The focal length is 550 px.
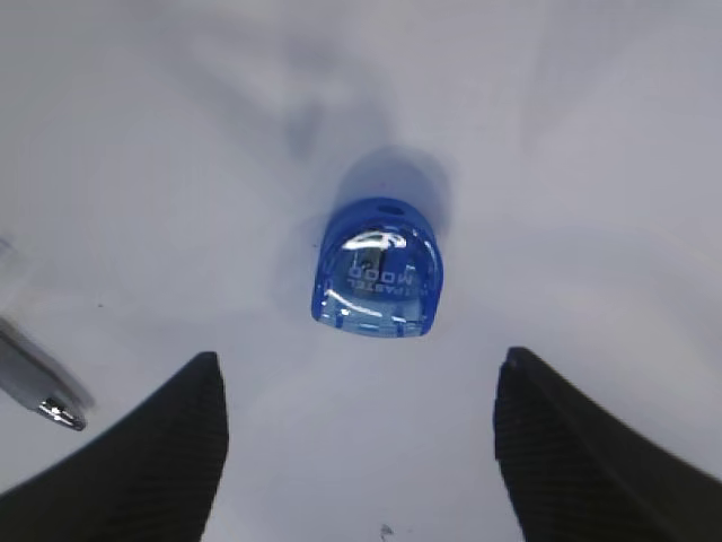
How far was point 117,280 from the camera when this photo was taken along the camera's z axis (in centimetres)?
17.4

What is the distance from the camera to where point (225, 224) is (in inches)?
6.57

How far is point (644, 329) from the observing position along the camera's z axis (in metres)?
0.181

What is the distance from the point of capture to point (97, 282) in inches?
6.86

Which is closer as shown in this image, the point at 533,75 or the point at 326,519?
the point at 533,75

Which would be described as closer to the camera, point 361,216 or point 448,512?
point 361,216

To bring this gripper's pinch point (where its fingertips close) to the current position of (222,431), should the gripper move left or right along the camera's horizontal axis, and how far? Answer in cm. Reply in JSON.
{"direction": "left", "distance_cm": 2.8}

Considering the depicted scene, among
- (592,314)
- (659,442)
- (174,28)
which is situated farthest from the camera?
(659,442)

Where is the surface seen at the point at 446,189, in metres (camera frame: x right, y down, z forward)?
(0.024, -0.018, 0.163)

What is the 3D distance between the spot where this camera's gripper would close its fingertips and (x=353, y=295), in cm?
3.8

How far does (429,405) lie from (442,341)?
1.03 inches

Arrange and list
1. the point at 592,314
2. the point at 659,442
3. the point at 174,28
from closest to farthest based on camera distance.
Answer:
the point at 174,28
the point at 592,314
the point at 659,442

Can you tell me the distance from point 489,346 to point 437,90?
0.084m

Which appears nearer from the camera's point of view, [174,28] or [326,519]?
[174,28]

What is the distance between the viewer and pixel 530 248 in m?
0.170

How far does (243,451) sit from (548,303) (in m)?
0.119

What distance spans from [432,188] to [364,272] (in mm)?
33

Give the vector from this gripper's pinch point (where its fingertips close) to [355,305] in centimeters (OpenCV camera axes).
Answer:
(-0.1, -0.9, 3.7)

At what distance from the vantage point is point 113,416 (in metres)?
0.194

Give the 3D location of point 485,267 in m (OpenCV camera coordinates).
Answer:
(0.038, 0.005, 0.172)

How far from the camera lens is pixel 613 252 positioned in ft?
0.559

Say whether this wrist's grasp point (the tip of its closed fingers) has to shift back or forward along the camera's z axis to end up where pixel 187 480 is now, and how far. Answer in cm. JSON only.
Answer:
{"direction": "back", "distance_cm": 2.5}

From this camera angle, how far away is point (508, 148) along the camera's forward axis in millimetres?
158

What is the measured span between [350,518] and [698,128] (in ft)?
0.583

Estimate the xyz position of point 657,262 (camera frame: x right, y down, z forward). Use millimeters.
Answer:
(90, 4, 172)

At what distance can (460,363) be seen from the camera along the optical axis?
0.611 ft
